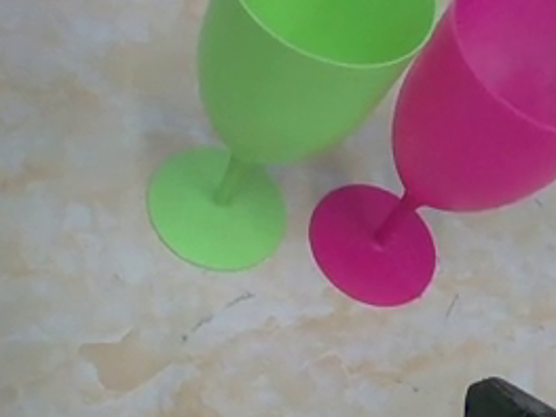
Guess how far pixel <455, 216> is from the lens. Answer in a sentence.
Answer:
From the lens, pixel <455, 216> is about 49.0 centimeters away.
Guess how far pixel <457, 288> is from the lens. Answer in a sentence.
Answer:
From the lens, pixel <457, 288> is about 46.3 centimeters away.
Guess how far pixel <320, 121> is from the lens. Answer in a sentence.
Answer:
From the lens, pixel <320, 121> is about 31.7 centimeters away.
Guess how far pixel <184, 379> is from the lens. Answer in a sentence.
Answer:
From the lens, pixel <184, 379> is about 38.5 centimeters away.
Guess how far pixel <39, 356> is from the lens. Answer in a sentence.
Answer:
From the lens, pixel <39, 356> is about 36.8 centimeters away.
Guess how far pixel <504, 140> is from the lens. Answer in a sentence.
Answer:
From the lens, pixel <504, 140> is about 31.6 centimeters away.
